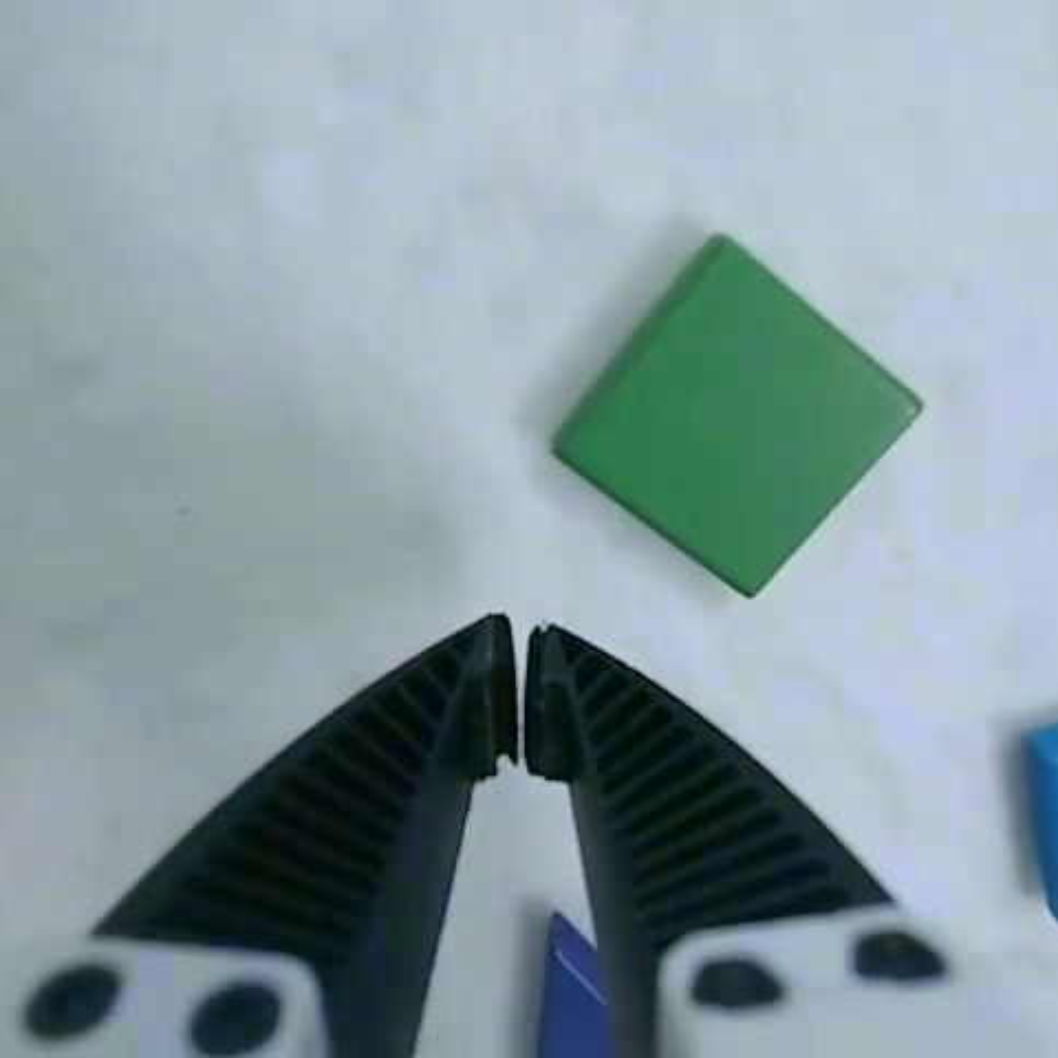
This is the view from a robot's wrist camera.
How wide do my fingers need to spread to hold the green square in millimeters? approximately 37 millimetres
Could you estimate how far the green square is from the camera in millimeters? approximately 135 millimetres
